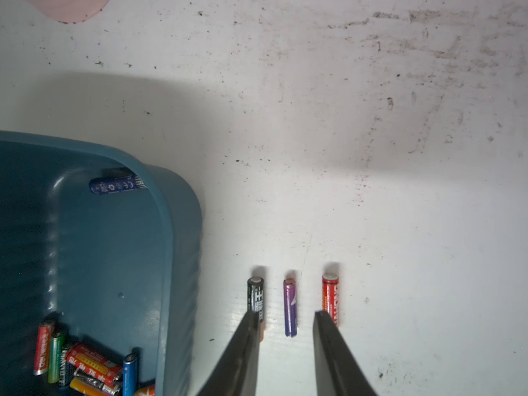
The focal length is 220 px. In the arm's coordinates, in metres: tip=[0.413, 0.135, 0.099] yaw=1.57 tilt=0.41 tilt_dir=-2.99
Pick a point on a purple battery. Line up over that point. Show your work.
Purple battery: at (288, 283)
Going straight down, the gripper lands at: (290, 254)
Offset right in the picture: about -0.001 m
Offset up in the picture: about -0.020 m
Picture right, in the arm's axes = (cos(yaw), sin(yaw)) = (cos(1.57), sin(1.57)) = (0.001, 1.000)
Picture up, in the arm's axes = (-sin(yaw), cos(yaw)) = (-1.000, 0.001)
Move = offset right * picture right + offset up * picture up = -0.001 * (0.001, 1.000) + (-0.020) * (-1.000, 0.001) = (0.020, -0.001) m
Goal = tip + move = (0.413, 0.135) + (0.020, -0.001) = (0.433, 0.134) m
Length of the move = sqrt(0.020^2 + (-0.001)^2) = 0.02002 m
Lined up before the move (within 0.02 m)? 0.02002 >= 0.02, so no
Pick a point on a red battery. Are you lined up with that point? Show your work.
Red battery: at (46, 327)
Going straight down, the gripper lands at: (290, 254)
Offset right in the picture: about -0.218 m
Offset up in the picture: about -0.065 m
Picture right, in the arm's axes = (cos(yaw), sin(yaw)) = (cos(1.57), sin(1.57)) = (0.001, 1.000)
Picture up, in the arm's axes = (-sin(yaw), cos(yaw)) = (-1.000, 0.001)
Move = offset right * picture right + offset up * picture up = -0.218 * (0.001, 1.000) + (-0.065) * (-1.000, 0.001) = (0.065, -0.218) m
Goal = tip + move = (0.413, 0.135) + (0.065, -0.218) = (0.478, -0.083) m
Length of the move = sqrt(0.065^2 + (-0.218)^2) = 0.227 m
Lined up (within 0.02 m)? 0.227 >= 0.02, so no
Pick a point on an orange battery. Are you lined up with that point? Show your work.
Orange battery: at (77, 384)
Going straight down, the gripper lands at: (290, 254)
Offset right in the picture: about -0.190 m
Offset up in the picture: about -0.112 m
Picture right, in the arm's axes = (cos(yaw), sin(yaw)) = (cos(1.57), sin(1.57)) = (0.001, 1.000)
Picture up, in the arm's axes = (-sin(yaw), cos(yaw)) = (-1.000, 0.001)
Move = offset right * picture right + offset up * picture up = -0.190 * (0.001, 1.000) + (-0.112) * (-1.000, 0.001) = (0.112, -0.190) m
Goal = tip + move = (0.413, 0.135) + (0.112, -0.190) = (0.525, -0.055) m
Length of the move = sqrt(0.112^2 + (-0.190)^2) = 0.221 m
Lined up (within 0.02 m)? 0.221 >= 0.02, so no
